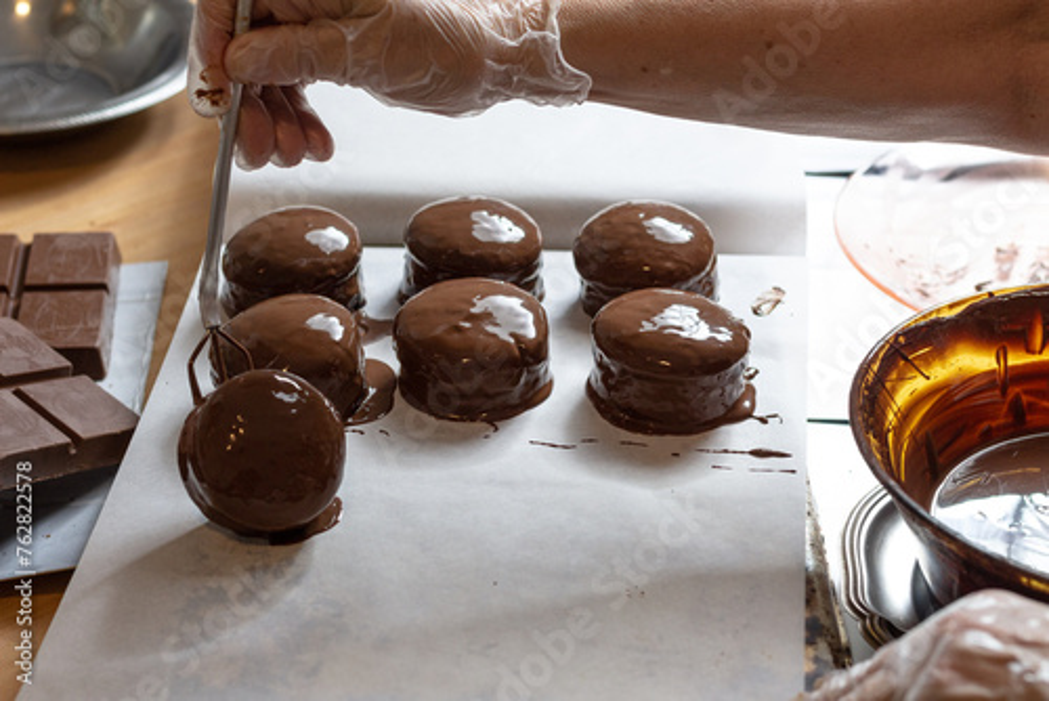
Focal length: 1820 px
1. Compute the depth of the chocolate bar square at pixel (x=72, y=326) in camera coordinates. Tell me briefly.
Depth: 26.2 inches.
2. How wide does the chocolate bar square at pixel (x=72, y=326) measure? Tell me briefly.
About 1.5 inches, judging by the image.
